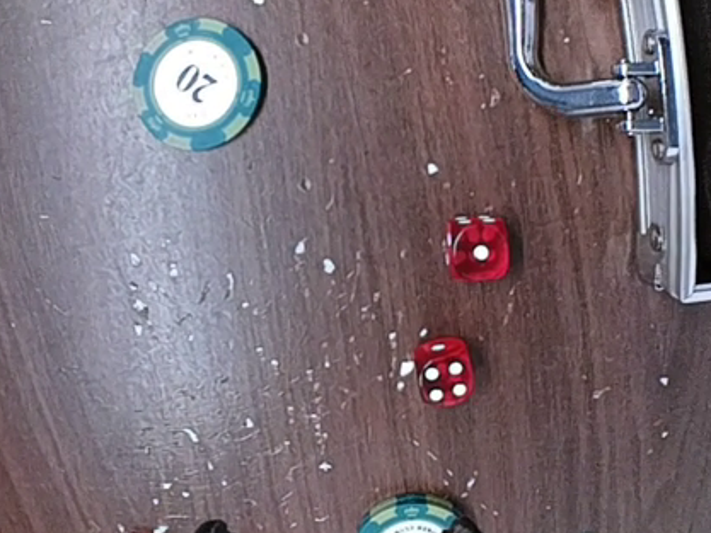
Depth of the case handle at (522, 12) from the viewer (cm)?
14.7
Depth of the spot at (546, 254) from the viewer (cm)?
17.0
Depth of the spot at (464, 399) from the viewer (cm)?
16.6
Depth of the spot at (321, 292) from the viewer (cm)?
17.4
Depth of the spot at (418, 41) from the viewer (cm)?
15.8
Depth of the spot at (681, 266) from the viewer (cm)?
13.9
